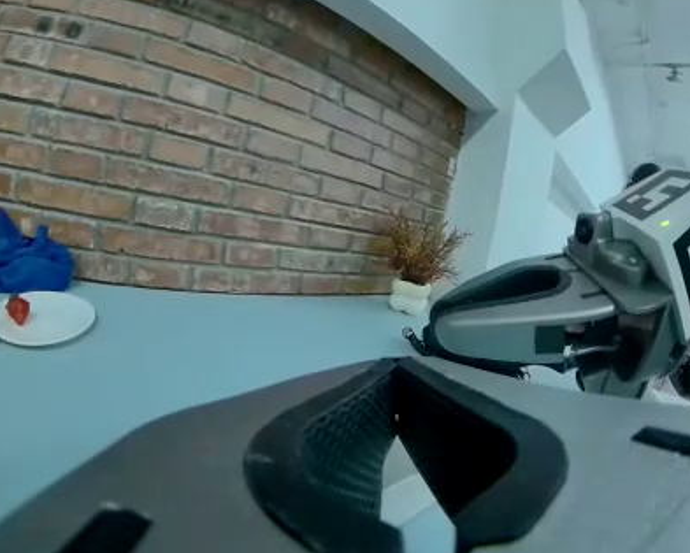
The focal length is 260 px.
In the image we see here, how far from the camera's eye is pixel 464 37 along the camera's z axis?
0.509m

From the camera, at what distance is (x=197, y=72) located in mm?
398

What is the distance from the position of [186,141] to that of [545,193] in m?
1.165

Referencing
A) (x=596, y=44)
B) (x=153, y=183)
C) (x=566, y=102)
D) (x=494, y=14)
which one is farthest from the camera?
(x=596, y=44)

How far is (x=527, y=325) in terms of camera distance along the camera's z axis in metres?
0.120

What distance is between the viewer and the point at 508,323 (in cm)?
12.6

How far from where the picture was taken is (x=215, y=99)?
0.433 meters

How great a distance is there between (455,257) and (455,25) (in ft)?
2.327

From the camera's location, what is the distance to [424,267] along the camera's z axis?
623 millimetres

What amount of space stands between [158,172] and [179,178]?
41mm

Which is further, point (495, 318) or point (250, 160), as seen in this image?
point (250, 160)

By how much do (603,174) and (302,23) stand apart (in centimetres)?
281.0

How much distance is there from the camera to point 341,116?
0.569 m

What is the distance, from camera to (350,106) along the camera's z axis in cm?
57.0

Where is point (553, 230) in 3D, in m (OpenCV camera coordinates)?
(1.485, -0.283, 1.518)

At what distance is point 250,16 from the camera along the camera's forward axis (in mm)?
391

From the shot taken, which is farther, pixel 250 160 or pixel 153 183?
pixel 250 160

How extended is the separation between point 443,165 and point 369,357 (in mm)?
671

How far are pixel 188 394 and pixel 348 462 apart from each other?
271mm

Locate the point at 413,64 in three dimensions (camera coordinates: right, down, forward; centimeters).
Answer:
(16.9, -57.3, 55.8)

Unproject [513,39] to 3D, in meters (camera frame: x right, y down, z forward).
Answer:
(0.551, -0.797, 0.559)

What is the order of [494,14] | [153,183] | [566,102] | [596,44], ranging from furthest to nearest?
[596,44] → [566,102] → [494,14] → [153,183]

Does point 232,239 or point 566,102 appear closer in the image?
point 232,239
